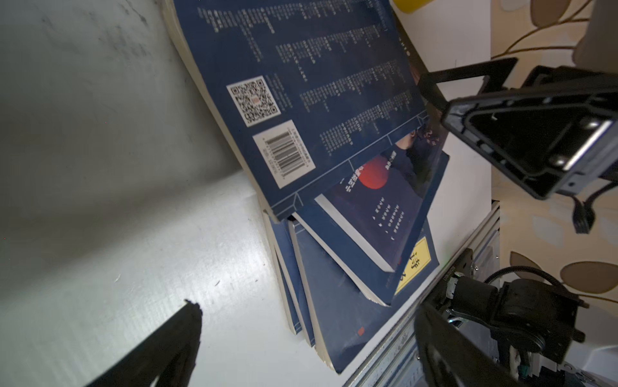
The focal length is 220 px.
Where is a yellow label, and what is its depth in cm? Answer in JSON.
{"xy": [419, 260], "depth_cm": 25.4}
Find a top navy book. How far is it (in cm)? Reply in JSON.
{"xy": [312, 95], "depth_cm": 14.2}
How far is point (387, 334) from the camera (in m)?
0.30
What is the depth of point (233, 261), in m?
0.17
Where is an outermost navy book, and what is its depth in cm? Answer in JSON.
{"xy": [348, 319], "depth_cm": 19.2}
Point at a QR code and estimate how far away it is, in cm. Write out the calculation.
Location: (252, 95)
Opposite edges: (237, 108), (270, 91)
Size in the image = √((270 - 237)² + (108 - 91)²) = 37 px
Real size ≈ 2.2 cm
Distance from the camera = focal length × real size / size in the image = 220 × 2.2 / 37 = 13.1 cm
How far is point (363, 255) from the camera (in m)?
0.17
